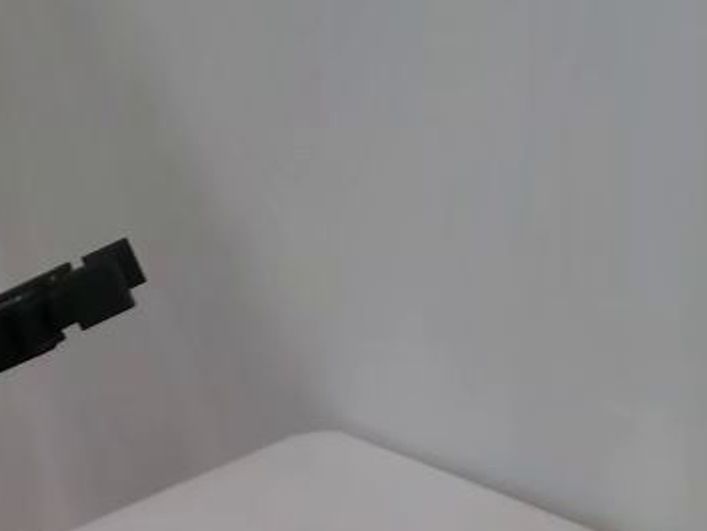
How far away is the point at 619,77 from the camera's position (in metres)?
0.550

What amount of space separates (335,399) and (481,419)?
5.52 inches

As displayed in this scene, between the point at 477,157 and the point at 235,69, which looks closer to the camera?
the point at 477,157

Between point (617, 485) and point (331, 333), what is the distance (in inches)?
8.97

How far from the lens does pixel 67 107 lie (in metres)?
0.990

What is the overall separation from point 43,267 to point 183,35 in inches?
14.84

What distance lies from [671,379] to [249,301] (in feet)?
1.167

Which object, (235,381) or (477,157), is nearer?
(477,157)

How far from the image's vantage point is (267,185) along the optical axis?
795mm

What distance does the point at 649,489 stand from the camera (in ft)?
2.005

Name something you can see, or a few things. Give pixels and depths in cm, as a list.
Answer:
- wall (495,87): 61.0 cm

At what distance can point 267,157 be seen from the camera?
786 millimetres

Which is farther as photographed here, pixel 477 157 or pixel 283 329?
pixel 283 329

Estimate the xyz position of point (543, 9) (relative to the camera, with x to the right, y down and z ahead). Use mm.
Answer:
(89, -121, 572)

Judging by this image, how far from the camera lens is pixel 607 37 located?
1.799 ft

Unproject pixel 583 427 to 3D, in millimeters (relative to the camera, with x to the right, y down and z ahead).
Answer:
(118, 83, 633)

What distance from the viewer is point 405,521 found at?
684 mm

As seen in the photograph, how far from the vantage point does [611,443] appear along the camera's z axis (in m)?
0.623
